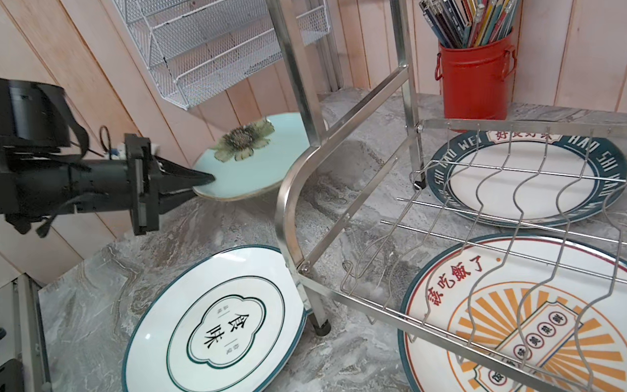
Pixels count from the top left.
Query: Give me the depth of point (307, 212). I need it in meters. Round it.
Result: It's about 0.48 m away.
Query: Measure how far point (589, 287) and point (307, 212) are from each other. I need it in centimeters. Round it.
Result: Best guess: 32 cm.
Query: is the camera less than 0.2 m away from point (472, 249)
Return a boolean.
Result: false
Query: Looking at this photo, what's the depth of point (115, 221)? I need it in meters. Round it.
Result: That's 0.65 m.
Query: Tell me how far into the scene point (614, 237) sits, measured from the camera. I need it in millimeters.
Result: Somewhere near 306 mm.
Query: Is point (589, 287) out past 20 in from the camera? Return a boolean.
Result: false
